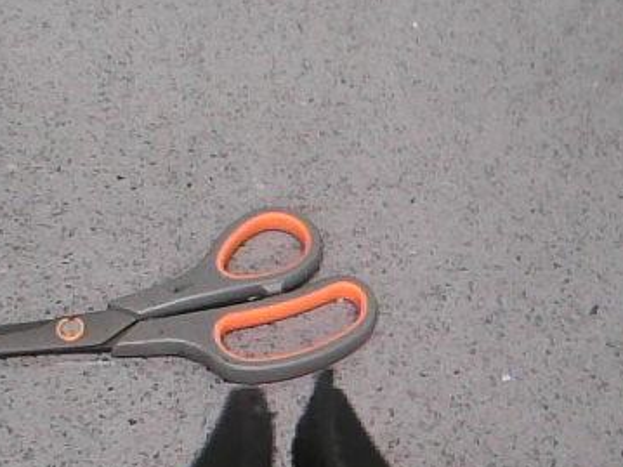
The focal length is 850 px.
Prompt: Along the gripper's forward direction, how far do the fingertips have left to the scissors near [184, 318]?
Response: 203 mm

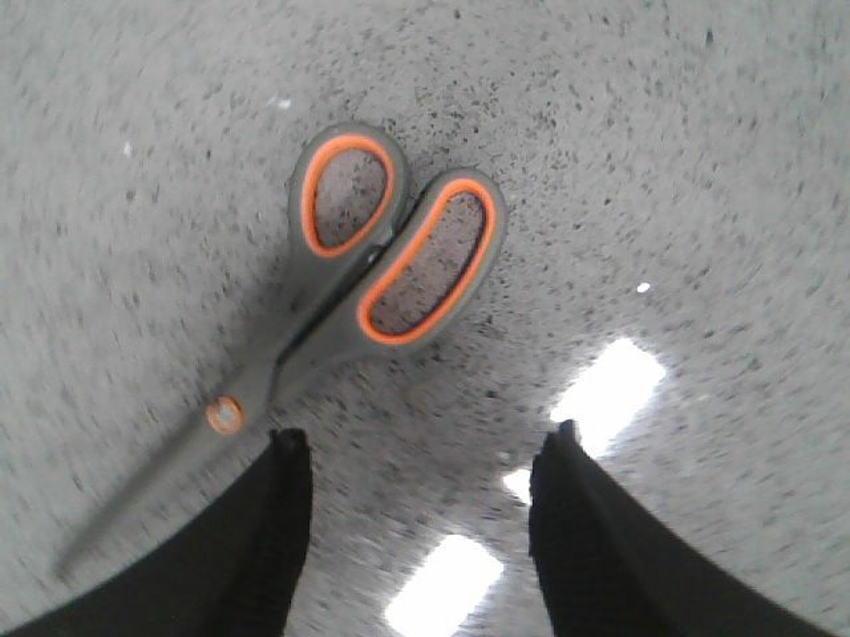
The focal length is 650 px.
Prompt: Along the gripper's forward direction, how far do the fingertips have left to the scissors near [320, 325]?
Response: 112 mm

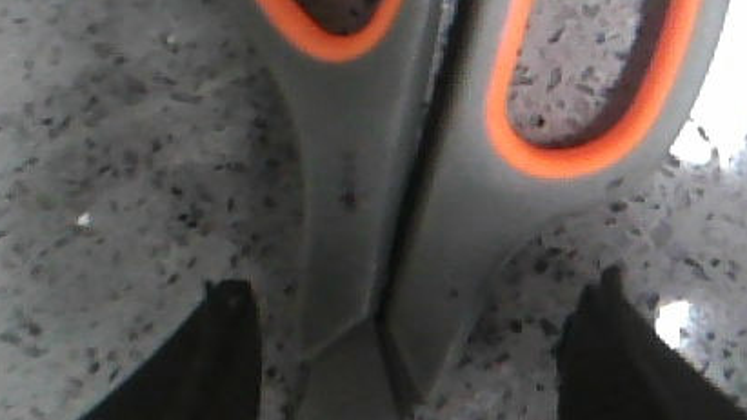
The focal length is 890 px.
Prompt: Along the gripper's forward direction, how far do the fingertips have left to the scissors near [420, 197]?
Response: 20 mm

